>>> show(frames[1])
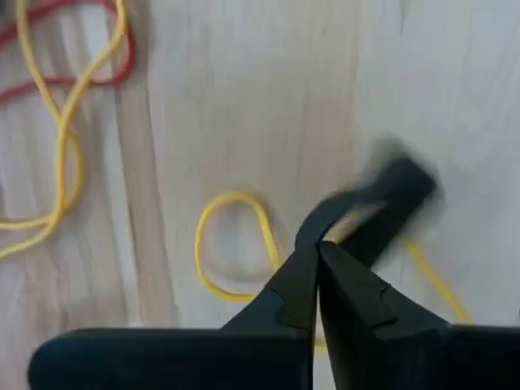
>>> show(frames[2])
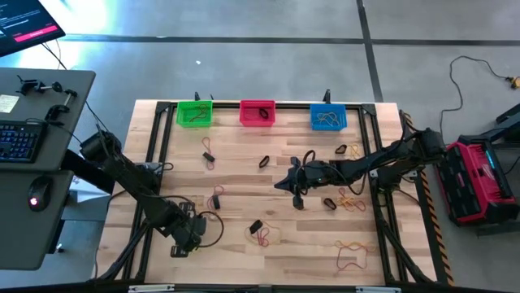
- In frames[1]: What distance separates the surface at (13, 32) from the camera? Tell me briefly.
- I'd estimate 4.8 in.
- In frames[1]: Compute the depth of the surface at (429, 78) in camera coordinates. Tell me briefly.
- The surface at (429, 78) sits about 5.1 in away.
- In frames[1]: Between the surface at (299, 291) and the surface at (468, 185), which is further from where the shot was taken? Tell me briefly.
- Looks like the surface at (468, 185).
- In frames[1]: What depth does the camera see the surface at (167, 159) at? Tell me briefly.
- It's 5.3 in away.
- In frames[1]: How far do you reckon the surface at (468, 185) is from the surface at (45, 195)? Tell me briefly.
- 6.6 in
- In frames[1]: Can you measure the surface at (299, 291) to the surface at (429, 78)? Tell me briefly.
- My estimate is 4.1 in.
